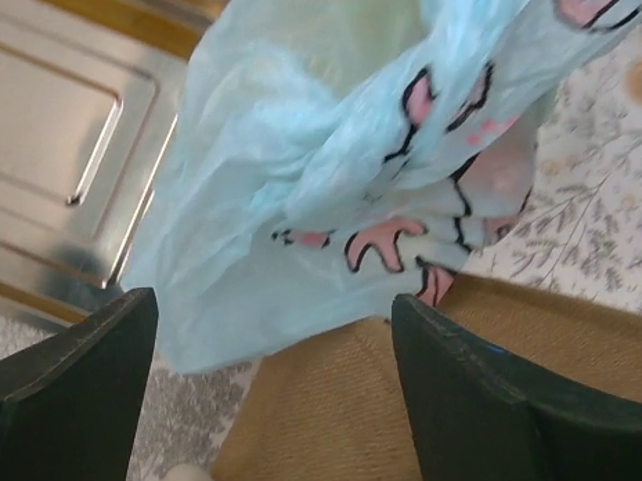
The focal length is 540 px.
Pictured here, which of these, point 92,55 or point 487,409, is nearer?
point 487,409

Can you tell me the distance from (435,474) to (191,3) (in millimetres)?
367

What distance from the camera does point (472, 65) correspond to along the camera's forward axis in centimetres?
17.8

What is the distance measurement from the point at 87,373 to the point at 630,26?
238mm

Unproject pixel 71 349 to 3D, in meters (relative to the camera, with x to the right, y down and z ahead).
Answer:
(-0.046, 0.020, 0.096)

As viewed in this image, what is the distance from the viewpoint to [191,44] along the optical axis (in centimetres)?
38.6

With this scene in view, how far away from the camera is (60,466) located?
84mm

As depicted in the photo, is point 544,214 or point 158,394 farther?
point 544,214

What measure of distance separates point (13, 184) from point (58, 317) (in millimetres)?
99

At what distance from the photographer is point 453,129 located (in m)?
0.23

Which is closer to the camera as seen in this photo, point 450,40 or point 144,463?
point 450,40

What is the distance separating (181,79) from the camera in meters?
0.39

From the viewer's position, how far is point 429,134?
0.602 feet

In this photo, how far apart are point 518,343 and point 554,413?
0.679 feet

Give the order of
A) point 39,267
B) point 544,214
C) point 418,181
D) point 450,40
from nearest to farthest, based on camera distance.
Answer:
point 450,40 → point 418,181 → point 39,267 → point 544,214

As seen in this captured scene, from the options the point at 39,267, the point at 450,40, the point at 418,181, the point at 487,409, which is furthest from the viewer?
the point at 39,267

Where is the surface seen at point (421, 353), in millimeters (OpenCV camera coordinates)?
(22, 25, 123)

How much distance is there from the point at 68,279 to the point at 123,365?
11.07 inches

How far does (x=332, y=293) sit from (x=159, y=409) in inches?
7.32

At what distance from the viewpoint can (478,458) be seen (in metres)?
0.09

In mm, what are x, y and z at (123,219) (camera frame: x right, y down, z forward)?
(-140, -15, 375)

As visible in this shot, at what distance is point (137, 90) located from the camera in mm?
380

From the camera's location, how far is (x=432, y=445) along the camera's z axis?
11.5 centimetres
